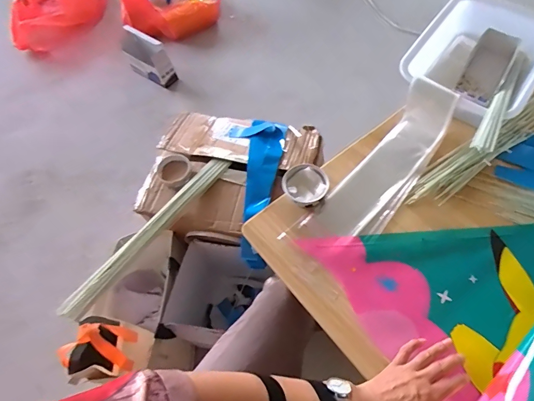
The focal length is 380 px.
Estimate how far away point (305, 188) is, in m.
0.702
